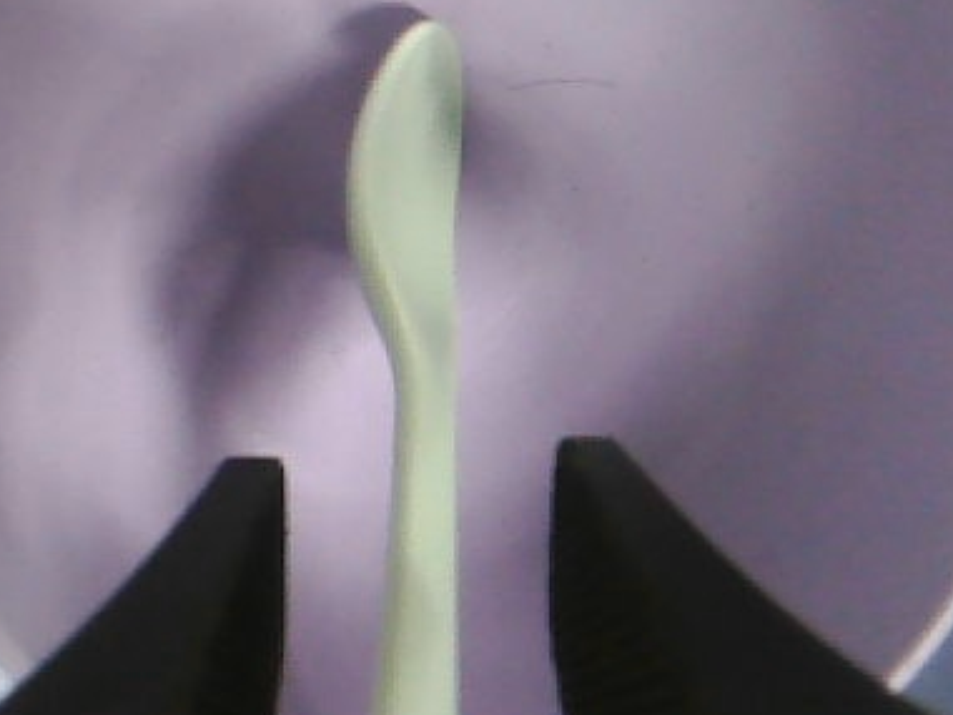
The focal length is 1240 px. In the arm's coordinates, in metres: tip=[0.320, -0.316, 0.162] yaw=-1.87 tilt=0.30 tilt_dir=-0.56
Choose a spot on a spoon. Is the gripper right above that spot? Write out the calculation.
Spoon: pixel (410, 121)
Spot straight below the gripper: (401, 469)
Gap right in the image ~ 0.004 m
Gap up in the image ~ 0.038 m
Image right, in the arm's axes = (cos(yaw), sin(yaw)) = (cos(-1.87), sin(-1.87)) = (-0.295, -0.956)
Image up, in the arm's axes = (-sin(yaw), cos(yaw)) = (0.956, -0.295)
Move = gap right * image right + gap up * image up = 0.004 * (-0.295, -0.956) + 0.038 * (0.956, -0.295) = (0.035, -0.015) m
Goal = tip + move = (0.320, -0.316) + (0.035, -0.015) = (0.355, -0.331) m
Length of the move = sqrt(0.035**2 + (-0.015)**2) = 0.038 m
Lined up (within 0.02 m)? 0.038 >= 0.02, so no
